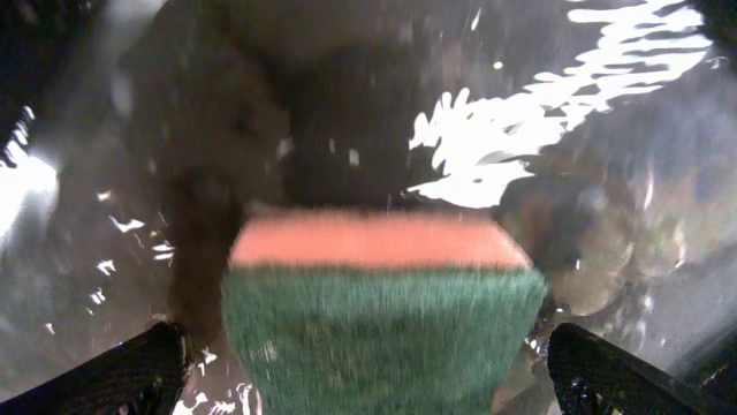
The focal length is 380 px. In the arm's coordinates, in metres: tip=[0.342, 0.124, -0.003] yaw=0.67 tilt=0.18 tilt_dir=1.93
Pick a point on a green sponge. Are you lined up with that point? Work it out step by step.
Green sponge: at (359, 341)
Going straight down, the gripper lands at: (365, 340)
Gap right in the image ≈ -0.003 m
Gap up in the image ≈ 0.012 m
Image right, in the arm's axes = (cos(yaw), sin(yaw)) = (cos(0.67), sin(0.67)) = (0.784, 0.621)
Image up, in the arm's axes = (-sin(yaw), cos(yaw)) = (-0.621, 0.784)
Move = gap right * image right + gap up * image up = -0.003 * (0.784, 0.621) + 0.012 * (-0.621, 0.784) = (-0.010, 0.008) m
Target = tip + move = (0.342, 0.124) + (-0.010, 0.008) = (0.332, 0.132) m
Distance to move = sqrt((-0.010)^2 + 0.008^2) = 0.013 m
Lined up (within 0.02 m)? 0.013 < 0.02, so yes
